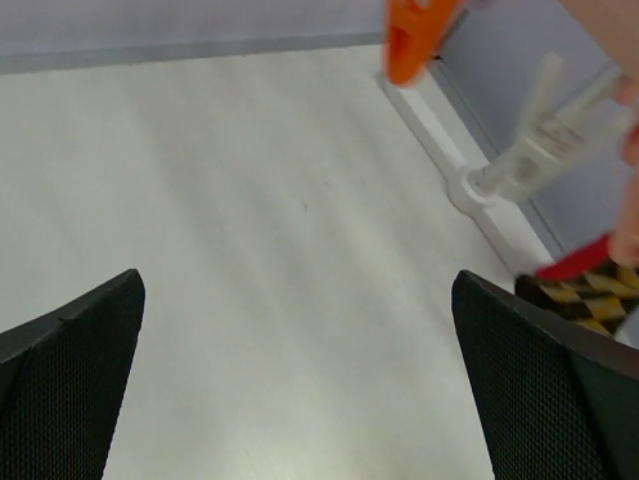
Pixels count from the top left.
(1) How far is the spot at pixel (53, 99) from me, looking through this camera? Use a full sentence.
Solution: Looking through the camera, the spot at pixel (53, 99) is about 0.444 m away.
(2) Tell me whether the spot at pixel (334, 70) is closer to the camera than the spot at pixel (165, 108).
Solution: no
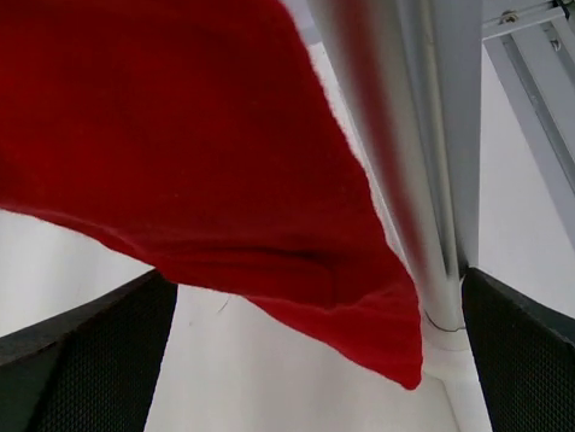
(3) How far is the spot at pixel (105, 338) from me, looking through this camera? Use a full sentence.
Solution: Looking through the camera, the spot at pixel (105, 338) is about 0.107 m away.
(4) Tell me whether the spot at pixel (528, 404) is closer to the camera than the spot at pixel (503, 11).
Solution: yes
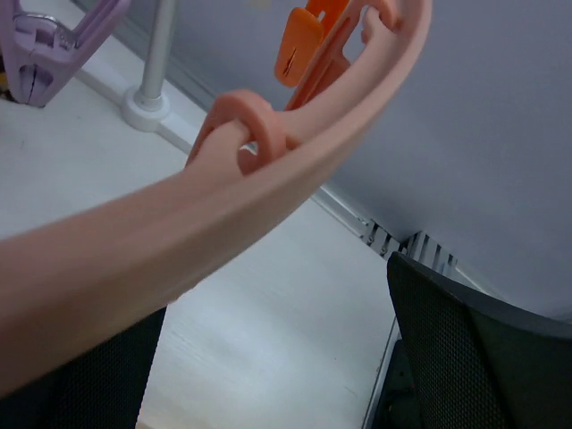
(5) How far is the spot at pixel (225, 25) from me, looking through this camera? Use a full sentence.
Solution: Looking through the camera, the spot at pixel (225, 25) is about 0.527 m away.
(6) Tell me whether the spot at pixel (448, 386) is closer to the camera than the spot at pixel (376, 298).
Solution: yes
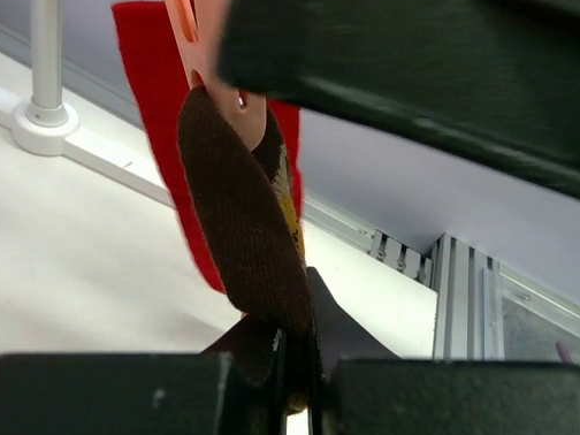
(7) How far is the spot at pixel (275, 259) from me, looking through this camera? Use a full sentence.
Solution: Looking through the camera, the spot at pixel (275, 259) is about 0.094 m away.
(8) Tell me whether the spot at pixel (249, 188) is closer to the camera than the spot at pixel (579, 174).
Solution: no
